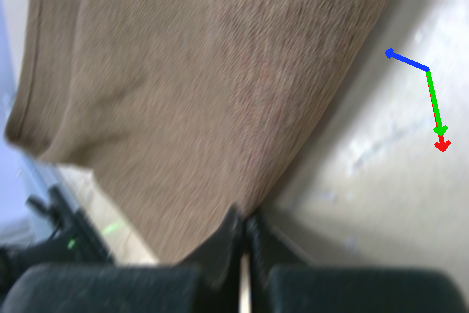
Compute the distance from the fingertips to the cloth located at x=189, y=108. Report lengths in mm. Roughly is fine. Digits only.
58

